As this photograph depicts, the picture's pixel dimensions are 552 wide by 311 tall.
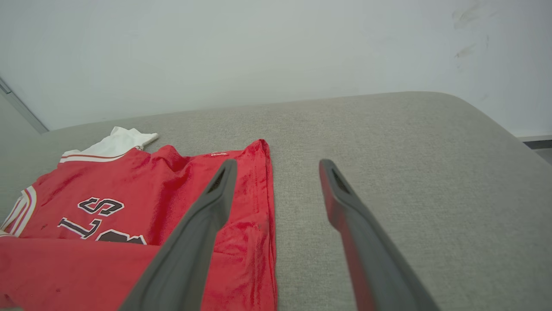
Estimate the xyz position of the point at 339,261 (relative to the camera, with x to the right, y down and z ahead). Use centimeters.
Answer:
(6.0, 10.2, 19.6)

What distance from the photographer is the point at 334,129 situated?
34.6 cm

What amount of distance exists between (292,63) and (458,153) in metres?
0.428

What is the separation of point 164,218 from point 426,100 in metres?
0.491

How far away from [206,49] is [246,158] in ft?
1.323

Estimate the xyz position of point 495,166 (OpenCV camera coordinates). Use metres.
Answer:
(0.281, 0.019, 0.257)

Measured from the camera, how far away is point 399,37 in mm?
517

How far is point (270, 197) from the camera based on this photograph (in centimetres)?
25.2

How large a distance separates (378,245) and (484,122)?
422 millimetres

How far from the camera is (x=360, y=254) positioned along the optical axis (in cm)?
6.4

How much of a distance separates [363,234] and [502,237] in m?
0.236

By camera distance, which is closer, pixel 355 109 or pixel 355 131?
pixel 355 131

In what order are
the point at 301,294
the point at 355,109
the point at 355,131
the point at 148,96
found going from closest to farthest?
the point at 301,294, the point at 355,131, the point at 355,109, the point at 148,96

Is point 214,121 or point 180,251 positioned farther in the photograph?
point 214,121

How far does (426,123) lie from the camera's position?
338mm

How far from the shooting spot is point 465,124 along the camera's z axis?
0.333m

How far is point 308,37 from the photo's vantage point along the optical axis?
529 millimetres

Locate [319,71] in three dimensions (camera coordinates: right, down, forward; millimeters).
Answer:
(122, -223, 578)

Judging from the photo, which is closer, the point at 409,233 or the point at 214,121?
the point at 409,233

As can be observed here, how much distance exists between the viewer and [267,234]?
0.205 metres

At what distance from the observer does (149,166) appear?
1.036 ft

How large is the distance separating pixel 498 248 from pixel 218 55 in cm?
63.2

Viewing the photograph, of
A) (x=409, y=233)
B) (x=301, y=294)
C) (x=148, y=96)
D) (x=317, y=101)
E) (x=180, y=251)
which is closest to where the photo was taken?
(x=180, y=251)
